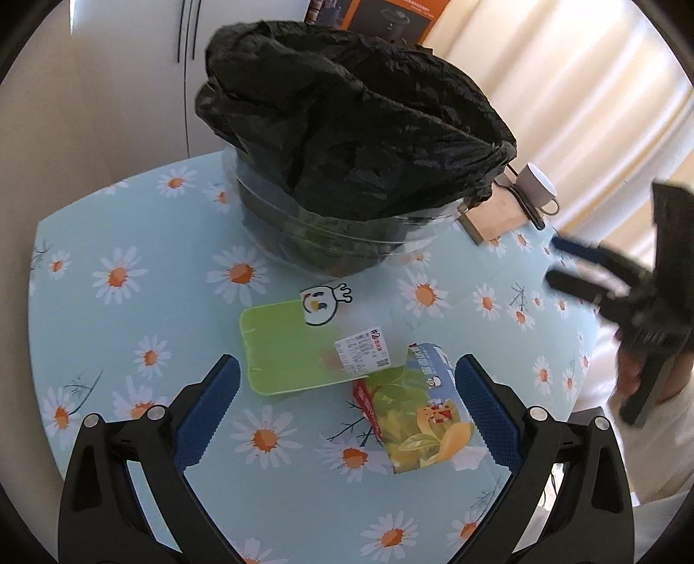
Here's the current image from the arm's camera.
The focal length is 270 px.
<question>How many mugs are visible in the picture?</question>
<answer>There is one mug.</answer>
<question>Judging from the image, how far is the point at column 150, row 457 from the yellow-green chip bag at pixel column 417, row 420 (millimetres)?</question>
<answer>Roughly 164 millimetres</answer>
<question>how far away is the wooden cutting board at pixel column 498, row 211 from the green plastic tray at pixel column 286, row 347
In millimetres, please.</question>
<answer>Roughly 432 millimetres</answer>
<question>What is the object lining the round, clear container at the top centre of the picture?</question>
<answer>It is a black plastic trash bag.</answer>
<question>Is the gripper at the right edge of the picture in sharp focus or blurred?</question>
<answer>Blurred</answer>
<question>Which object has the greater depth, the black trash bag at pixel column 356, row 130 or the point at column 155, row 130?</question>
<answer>The point at column 155, row 130</answer>
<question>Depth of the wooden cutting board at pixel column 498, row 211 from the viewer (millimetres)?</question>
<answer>Roughly 418 millimetres</answer>
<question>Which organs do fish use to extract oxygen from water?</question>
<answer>Fish use their gills to extract oxygen from water.</answer>
